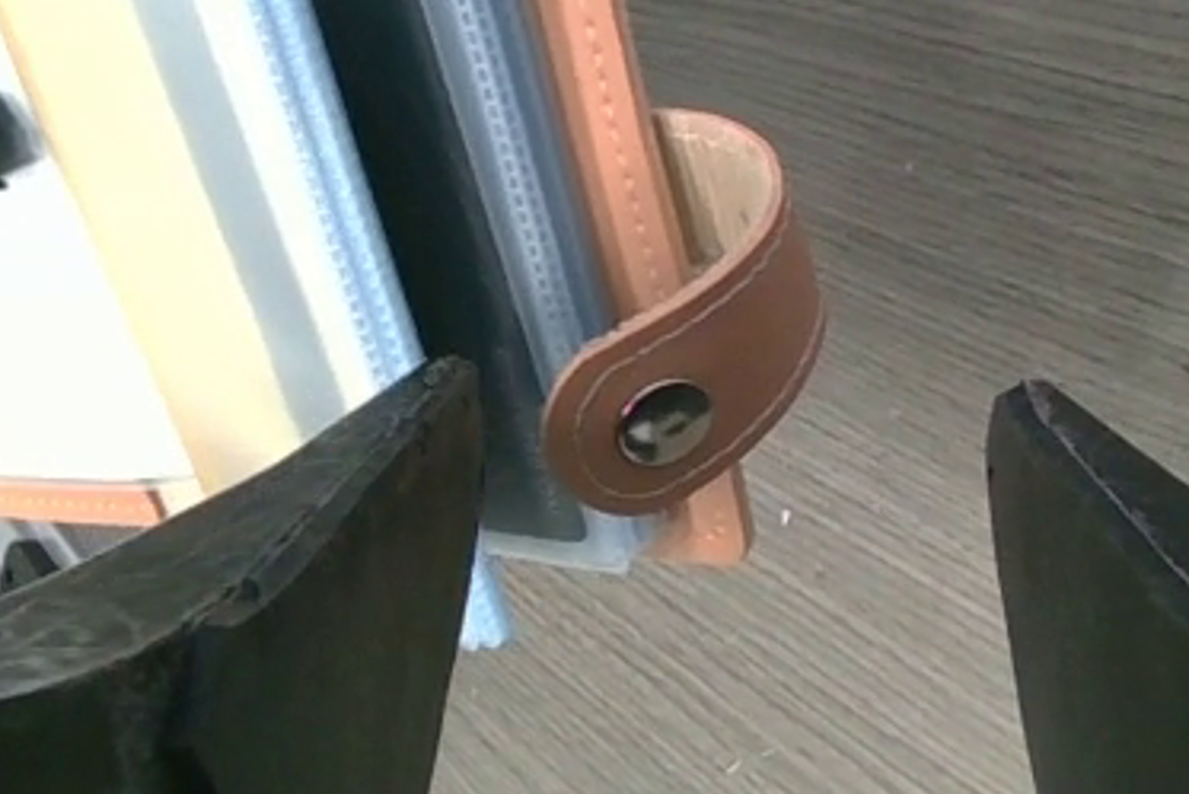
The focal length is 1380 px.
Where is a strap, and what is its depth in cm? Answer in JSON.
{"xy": [680, 387], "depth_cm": 13.6}
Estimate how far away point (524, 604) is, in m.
0.347
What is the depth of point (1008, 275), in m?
0.258
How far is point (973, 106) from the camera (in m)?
0.267
